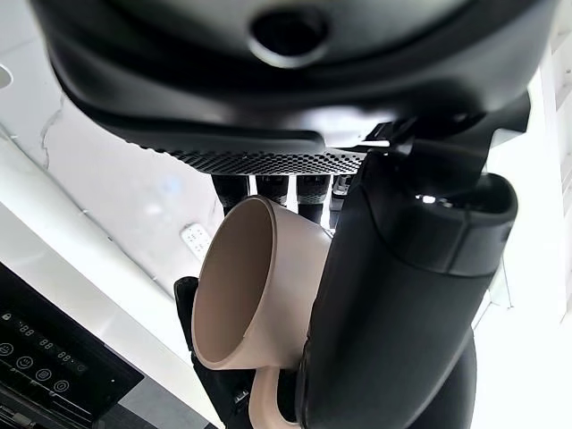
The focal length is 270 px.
- So how far away from us is the point at [268, 210] in this picture, in cm? Return JSON.
- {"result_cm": 12.2}
- Is the point at [429, 407] or the point at [219, 33] the nearer one? Return JSON.
- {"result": "point at [219, 33]"}
- By how much does the camera's distance to the point at [337, 184] exceed its distance to the point at [272, 335], in cm? Return JSON.
- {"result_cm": 4.1}
